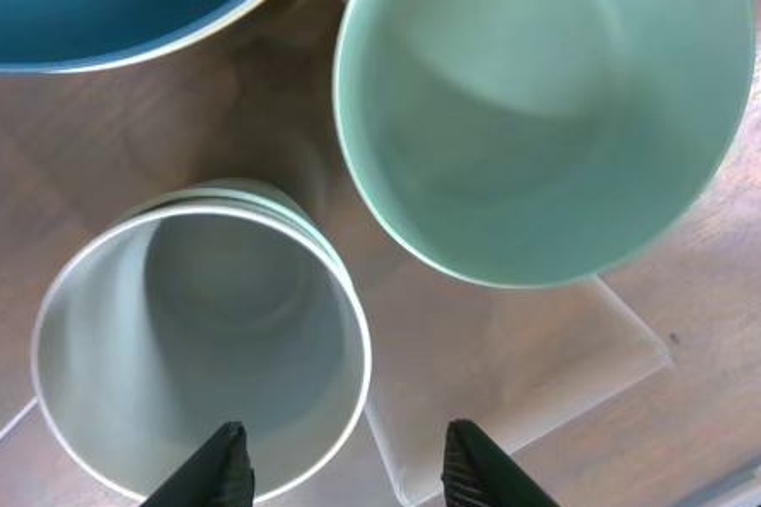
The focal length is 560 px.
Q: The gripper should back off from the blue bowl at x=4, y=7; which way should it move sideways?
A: right
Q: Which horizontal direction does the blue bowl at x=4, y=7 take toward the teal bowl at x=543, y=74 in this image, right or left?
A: right
